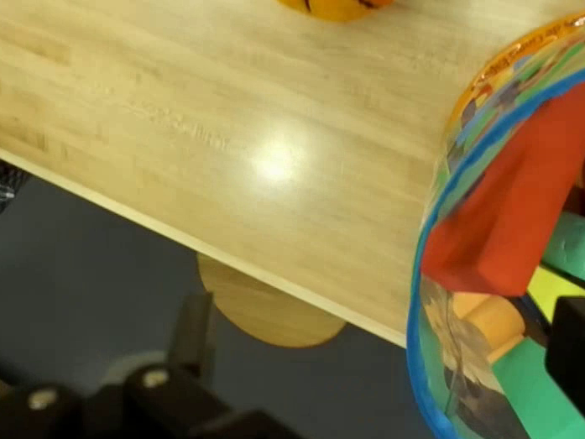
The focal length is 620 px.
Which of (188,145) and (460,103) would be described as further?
(188,145)

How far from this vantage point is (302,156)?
0.659m

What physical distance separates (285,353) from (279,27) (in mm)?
1674

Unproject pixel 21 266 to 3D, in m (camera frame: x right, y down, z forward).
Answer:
(-1.119, 0.194, 2.497)

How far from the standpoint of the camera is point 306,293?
73.9 cm

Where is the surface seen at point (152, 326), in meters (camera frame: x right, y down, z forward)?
(-0.543, 0.417, 2.349)

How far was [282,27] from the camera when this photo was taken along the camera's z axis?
60.5 cm

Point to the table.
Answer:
(153, 106)

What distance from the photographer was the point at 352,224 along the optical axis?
67.0 centimetres

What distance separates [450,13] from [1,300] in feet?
8.558

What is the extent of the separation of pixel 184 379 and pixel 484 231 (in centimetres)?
29.2

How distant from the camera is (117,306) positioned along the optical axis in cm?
237.7

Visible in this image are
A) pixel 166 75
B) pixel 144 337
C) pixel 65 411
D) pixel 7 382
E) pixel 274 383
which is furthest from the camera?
pixel 7 382

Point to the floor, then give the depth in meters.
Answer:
(94, 258), 2.302 meters

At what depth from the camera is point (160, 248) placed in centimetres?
214.5

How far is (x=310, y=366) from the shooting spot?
2131mm

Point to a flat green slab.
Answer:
[535,400]

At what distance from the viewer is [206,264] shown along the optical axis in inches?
48.29

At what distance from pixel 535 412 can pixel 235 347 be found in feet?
6.251

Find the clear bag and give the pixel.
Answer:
(415, 316)

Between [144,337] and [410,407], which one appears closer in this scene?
[410,407]
